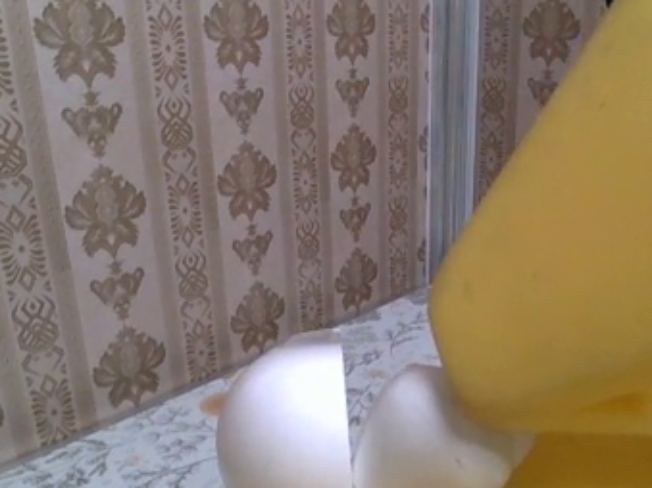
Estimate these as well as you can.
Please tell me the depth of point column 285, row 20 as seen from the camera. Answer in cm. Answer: about 71.4 centimeters
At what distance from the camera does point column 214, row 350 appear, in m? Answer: about 0.726 meters
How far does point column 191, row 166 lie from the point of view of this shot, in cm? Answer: about 67.3 centimeters
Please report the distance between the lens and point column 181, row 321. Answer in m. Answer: about 0.694 meters
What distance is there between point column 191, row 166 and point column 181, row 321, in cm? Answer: about 13.9 centimeters
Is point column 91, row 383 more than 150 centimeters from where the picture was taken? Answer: no
